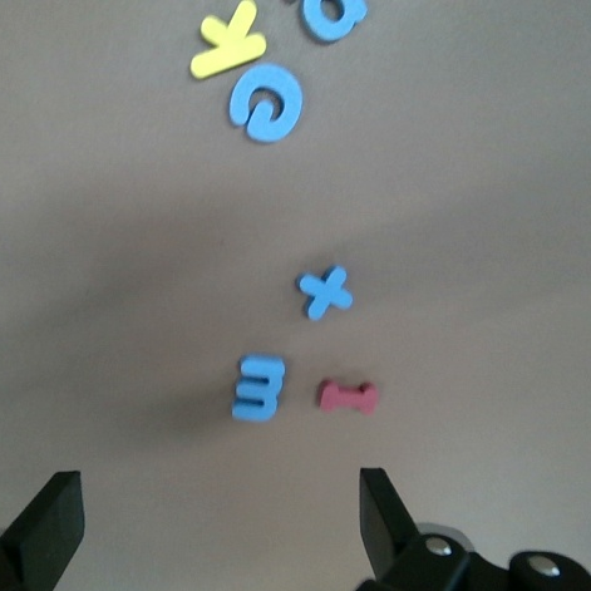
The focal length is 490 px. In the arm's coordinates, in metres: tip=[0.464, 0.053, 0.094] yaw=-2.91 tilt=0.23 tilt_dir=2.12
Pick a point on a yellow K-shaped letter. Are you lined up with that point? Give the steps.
Yellow K-shaped letter: pixel (240, 47)
Where the gripper would land: (216, 352)
Error right in the image ≈ 0.015 m
Error up in the image ≈ 0.145 m
Image right, in the arm's axes = (cos(yaw), sin(yaw)) = (cos(-2.91), sin(-2.91)) = (-0.973, -0.230)
Image up, in the arm's axes = (-sin(yaw), cos(yaw)) = (0.230, -0.973)
Move = error right · image right + error up · image up = 0.015 · (-0.973, -0.230) + 0.145 · (0.230, -0.973) = (0.019, -0.145) m
Goal = tip + move = (0.464, 0.053) + (0.019, -0.145) = (0.483, -0.092) m
Distance to move = √(0.019² + (-0.145)²) = 0.146 m
Lined up (within 0.02 m)? 0.146 ≥ 0.02, so no
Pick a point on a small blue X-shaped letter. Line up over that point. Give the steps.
Small blue X-shaped letter: pixel (326, 291)
Where the gripper would land: (216, 352)
Error right in the image ≈ 0.058 m
Error up in the image ≈ 0.035 m
Image right, in the arm's axes = (cos(yaw), sin(yaw)) = (cos(-2.91), sin(-2.91)) = (-0.973, -0.230)
Image up, in the arm's axes = (-sin(yaw), cos(yaw)) = (0.230, -0.973)
Move = error right · image right + error up · image up = 0.058 · (-0.973, -0.230) + 0.035 · (0.230, -0.973) = (-0.048, -0.047) m
Goal = tip + move = (0.464, 0.053) + (-0.048, -0.047) = (0.416, 0.006) m
Distance to move = √((-0.048)² + (-0.047)²) = 0.067 m
Lined up already (within 0.02 m)? 0.067 ≥ 0.02, so no
